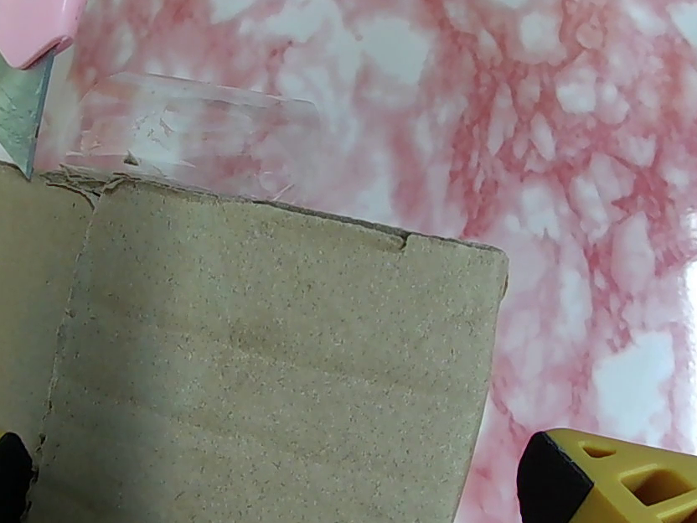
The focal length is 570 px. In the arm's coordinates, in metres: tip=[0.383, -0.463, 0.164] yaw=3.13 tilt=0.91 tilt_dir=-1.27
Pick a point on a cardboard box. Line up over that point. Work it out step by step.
Cardboard box: pixel (221, 365)
Going straight down, the gripper lands at: (243, 454)
Error right in the picture ≈ 0.002 m
Error up in the picture ≈ 0.016 m
Picture right, in the arm's axes = (cos(yaw), sin(yaw)) = (cos(3.13), sin(3.13)) = (-1.000, 0.012)
Picture up, in the arm's axes = (-sin(yaw), cos(yaw)) = (-0.012, -1.000)
Move = error right × picture right + error up × picture up = 0.002 × (-1.000, 0.012) + 0.016 × (-0.012, -1.000) = (-0.002, -0.016) m
Target = tip + move = (0.383, -0.463) + (-0.002, -0.016) = (0.381, -0.479) m
Length of the move = √((-0.002)² + (-0.016)²) = 0.016 m
Already lined up (within 0.02 m)? 0.016 < 0.02, so yes
